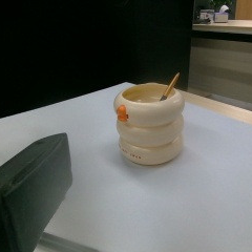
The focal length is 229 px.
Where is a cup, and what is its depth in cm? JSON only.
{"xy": [149, 123], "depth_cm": 30.0}
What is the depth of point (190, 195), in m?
0.284
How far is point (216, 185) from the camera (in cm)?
29.8
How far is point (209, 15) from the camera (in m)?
1.918
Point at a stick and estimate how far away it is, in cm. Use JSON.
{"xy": [170, 87], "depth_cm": 34.3}
